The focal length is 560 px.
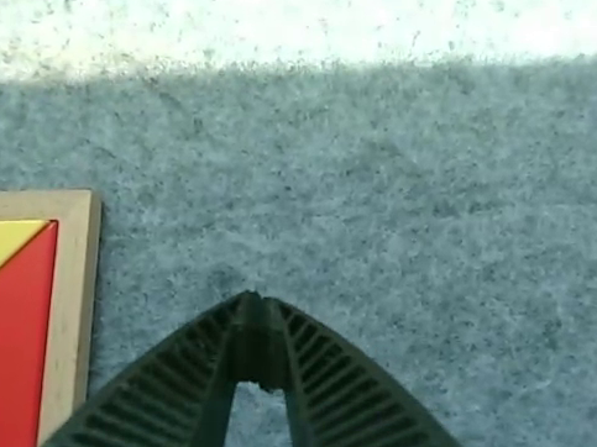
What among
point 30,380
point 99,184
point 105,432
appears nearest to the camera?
point 105,432

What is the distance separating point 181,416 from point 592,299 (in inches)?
5.08

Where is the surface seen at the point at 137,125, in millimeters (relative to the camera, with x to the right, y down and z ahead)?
(-53, -33, 184)

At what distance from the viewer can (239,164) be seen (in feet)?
0.59

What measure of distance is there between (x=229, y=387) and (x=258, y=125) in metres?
0.10

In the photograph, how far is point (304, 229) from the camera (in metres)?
0.17

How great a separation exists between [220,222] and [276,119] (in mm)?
39

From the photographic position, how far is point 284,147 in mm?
180

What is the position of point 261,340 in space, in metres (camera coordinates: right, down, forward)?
(-0.008, 0.024, 0.117)

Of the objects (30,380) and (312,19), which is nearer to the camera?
(30,380)

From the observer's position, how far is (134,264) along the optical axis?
0.572 feet

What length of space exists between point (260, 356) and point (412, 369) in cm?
6.4

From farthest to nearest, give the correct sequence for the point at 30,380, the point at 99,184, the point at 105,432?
the point at 99,184 → the point at 30,380 → the point at 105,432

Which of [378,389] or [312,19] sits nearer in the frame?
[378,389]

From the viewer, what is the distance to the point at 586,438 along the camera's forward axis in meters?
0.16

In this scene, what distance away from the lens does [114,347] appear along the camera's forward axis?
16.9 cm

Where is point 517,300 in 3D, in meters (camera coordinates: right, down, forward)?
(0.065, 0.023, 0.166)

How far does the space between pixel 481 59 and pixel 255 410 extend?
133 millimetres

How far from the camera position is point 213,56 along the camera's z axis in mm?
189

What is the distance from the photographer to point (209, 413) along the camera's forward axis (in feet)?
0.32

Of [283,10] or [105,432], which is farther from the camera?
[283,10]

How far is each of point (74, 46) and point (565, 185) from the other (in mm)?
169

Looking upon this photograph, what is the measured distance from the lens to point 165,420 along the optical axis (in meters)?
0.09
